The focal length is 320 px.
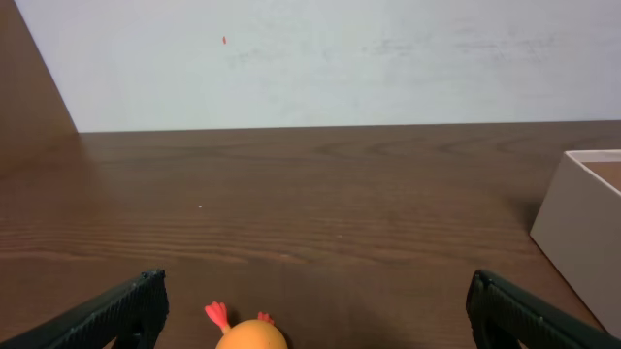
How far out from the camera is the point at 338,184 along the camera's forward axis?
0.441 m

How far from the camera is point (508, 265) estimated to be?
0.308 meters

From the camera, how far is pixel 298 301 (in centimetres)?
28.4

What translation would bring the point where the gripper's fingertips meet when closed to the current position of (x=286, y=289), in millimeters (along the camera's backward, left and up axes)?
(-201, 24, -74)

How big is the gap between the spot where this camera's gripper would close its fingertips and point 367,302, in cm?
20.6

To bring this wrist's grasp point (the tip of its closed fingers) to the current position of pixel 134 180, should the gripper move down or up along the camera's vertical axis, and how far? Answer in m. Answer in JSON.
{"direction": "up", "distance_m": 0.025}

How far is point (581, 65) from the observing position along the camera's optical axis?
20.71 inches

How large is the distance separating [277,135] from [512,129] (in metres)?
0.431

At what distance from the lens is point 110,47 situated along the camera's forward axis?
0.558 m

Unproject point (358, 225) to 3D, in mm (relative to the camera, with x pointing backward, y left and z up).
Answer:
(-368, -53, -58)

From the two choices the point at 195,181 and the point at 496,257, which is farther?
the point at 195,181

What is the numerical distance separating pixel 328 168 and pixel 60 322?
42.8 centimetres

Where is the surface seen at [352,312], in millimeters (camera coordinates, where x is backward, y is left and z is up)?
(-272, -34, -119)

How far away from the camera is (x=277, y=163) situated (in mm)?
502

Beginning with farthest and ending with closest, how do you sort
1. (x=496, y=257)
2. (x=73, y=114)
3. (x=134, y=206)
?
(x=73, y=114) → (x=134, y=206) → (x=496, y=257)

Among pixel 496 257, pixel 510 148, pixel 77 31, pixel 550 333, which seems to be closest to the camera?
pixel 550 333

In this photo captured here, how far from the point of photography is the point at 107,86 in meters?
0.599

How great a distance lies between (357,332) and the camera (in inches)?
10.10

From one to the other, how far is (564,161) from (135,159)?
594 mm

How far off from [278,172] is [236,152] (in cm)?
10.9

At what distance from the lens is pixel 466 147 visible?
1.692ft

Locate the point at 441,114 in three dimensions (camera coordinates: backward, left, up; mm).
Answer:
(-587, -241, 113)

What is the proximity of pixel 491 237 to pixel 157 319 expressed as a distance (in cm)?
34.7

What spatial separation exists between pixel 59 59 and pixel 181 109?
23.2 centimetres

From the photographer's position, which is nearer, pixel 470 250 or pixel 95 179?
pixel 470 250

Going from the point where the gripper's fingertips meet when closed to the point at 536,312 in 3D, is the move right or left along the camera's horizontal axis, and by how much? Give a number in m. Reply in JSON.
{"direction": "right", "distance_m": 0.051}

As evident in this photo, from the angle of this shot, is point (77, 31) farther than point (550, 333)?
Yes
